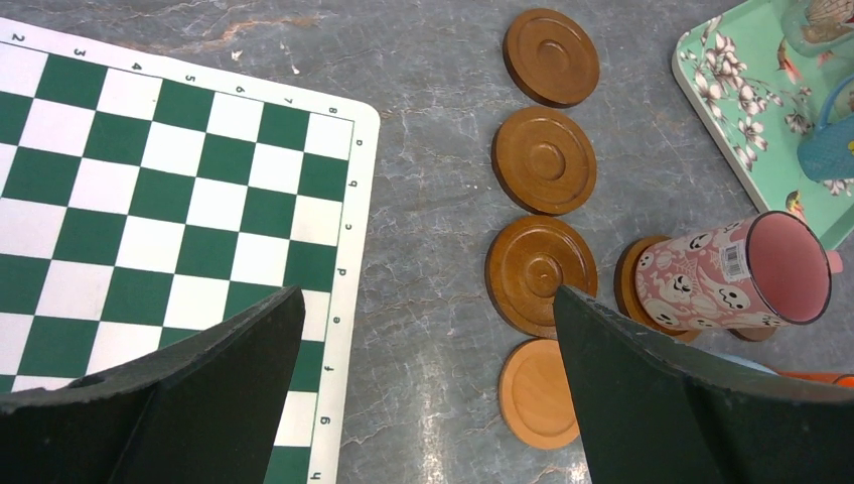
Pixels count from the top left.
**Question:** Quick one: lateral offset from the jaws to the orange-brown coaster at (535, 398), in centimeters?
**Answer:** 8.7 centimeters right

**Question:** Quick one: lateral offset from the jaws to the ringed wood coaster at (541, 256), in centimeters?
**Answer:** 10.0 centimeters right

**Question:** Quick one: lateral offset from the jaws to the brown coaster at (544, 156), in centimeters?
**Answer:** 11.0 centimeters right

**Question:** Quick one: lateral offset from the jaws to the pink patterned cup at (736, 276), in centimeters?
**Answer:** 22.4 centimeters right

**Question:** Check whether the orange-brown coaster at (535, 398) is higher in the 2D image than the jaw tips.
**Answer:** no

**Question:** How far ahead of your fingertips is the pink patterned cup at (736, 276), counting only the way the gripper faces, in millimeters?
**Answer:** 101 millimeters

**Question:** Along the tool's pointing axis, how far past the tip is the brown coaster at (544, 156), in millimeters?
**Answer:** 252 millimeters

